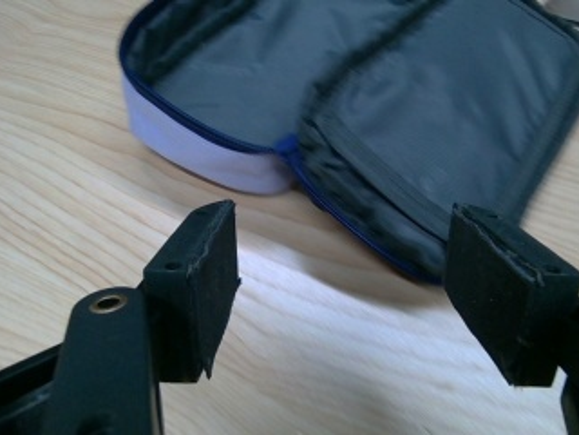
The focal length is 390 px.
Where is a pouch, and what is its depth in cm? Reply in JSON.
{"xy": [395, 102], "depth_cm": 17.2}
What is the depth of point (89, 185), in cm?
19.5
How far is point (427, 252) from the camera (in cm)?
14.7
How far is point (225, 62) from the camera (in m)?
0.216
